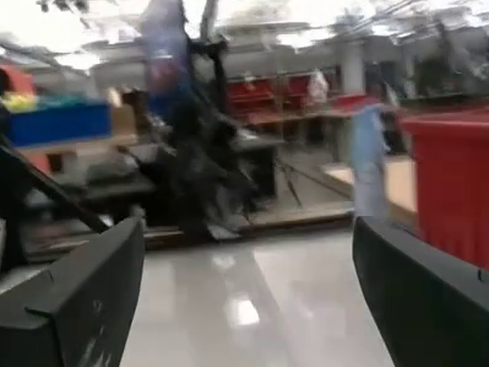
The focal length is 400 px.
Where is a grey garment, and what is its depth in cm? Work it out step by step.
Location: (371, 205)
Endpoints: (355, 190), (385, 189)
Size in the image = √((385 − 355)² + (190 − 189)²) = 30 px
Real size ≈ 5.3 cm
Depth = focal length × real size / size in the image = 400 × 5.3 / 30 = 70.7 cm
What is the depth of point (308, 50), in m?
5.145
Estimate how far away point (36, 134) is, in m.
2.263
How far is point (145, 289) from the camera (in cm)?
62.6
